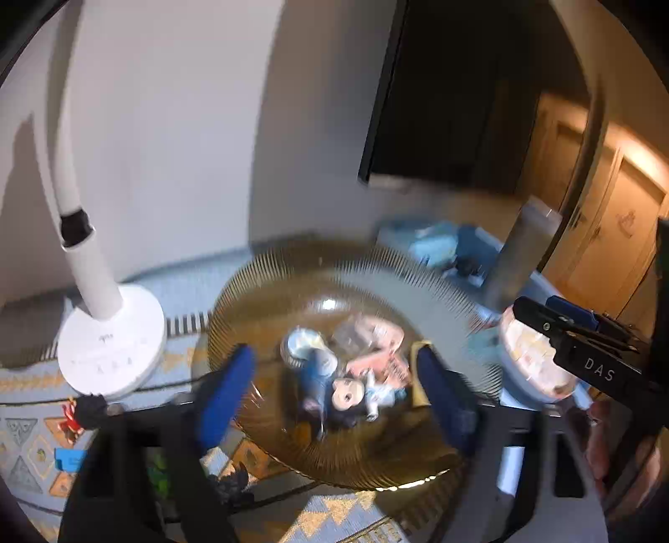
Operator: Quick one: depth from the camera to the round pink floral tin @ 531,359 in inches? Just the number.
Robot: 11.6
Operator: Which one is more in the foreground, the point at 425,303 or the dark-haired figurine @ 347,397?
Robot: dark-haired figurine @ 347,397
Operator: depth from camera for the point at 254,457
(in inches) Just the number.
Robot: 6.7
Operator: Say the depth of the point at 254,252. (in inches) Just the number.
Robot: 14.0
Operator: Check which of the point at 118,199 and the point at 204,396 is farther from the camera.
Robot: point at 118,199
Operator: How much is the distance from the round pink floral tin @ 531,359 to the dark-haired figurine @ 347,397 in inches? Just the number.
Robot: 12.4
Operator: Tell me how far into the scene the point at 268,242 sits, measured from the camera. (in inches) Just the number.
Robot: 14.2
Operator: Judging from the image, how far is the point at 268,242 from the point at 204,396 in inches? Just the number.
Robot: 12.1
